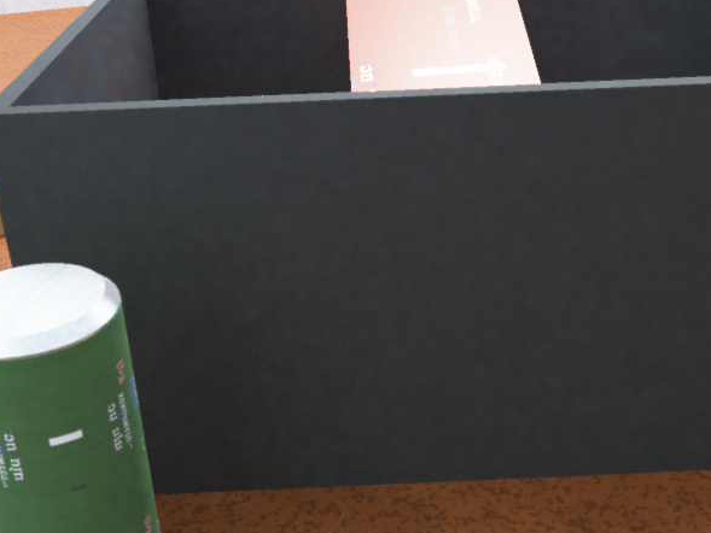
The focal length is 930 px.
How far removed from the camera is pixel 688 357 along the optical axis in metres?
0.374

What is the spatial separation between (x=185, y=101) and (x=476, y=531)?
20.1cm

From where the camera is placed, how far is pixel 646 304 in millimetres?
362

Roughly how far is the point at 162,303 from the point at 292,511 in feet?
0.342

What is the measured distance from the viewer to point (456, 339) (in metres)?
0.366

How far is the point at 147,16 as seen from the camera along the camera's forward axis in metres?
0.589

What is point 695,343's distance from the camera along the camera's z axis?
1.218ft

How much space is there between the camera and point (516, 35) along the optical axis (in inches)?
17.92

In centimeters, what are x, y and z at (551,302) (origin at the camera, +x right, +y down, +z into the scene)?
(7.5, 1.4, 36.0)

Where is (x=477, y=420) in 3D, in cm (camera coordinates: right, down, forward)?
(5.0, 6.3, 38.5)

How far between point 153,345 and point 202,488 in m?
0.073

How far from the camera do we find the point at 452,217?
0.342m

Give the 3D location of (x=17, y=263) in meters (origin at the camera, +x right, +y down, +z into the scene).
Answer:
(-0.125, -0.001, 0.344)

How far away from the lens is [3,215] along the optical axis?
335mm

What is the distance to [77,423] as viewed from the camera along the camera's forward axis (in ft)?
0.888
